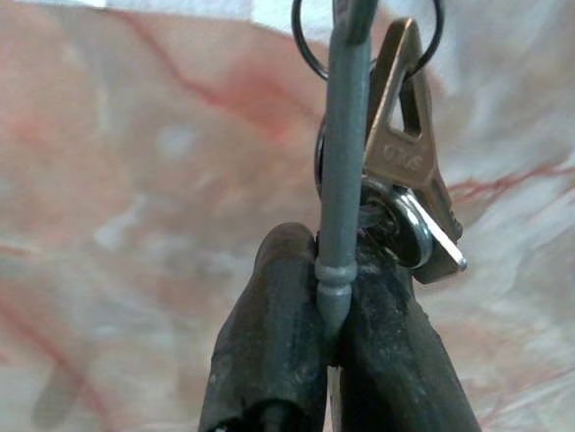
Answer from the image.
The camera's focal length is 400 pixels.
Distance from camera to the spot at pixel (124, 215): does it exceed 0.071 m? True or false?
True.

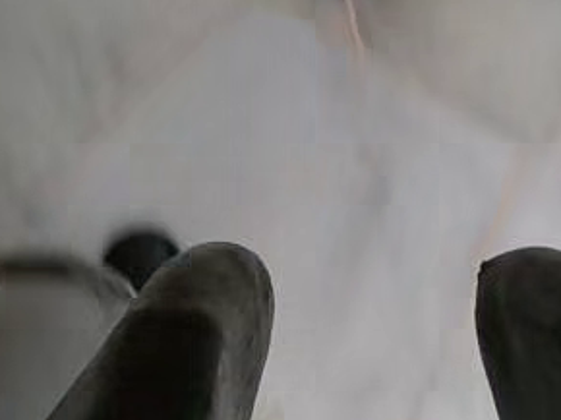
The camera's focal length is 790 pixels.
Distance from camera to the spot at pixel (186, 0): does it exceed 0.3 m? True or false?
True.

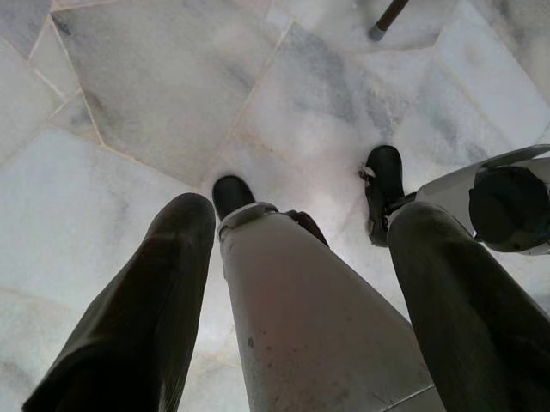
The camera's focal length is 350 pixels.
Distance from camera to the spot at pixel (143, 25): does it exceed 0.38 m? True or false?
True.

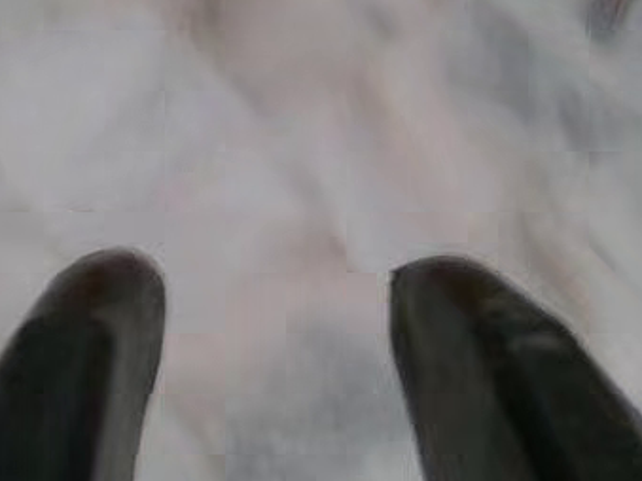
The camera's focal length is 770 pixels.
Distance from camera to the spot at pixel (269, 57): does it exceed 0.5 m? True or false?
True.

